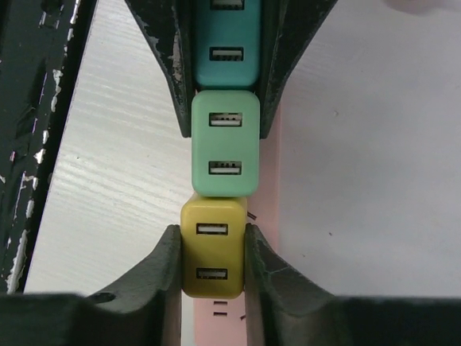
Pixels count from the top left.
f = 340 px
Determine the length of the teal plug at (x=226, y=109). Give it in millimetres.
Answer:
Approximately 39 millimetres
For a 60 millimetres opening, is the teal plug at (x=226, y=109) narrow enough?
Answer:
Yes
Okay, the pink strip at (x=218, y=328) versus the teal plug at (x=226, y=109): which one's closer to the camera?
Answer:
The teal plug
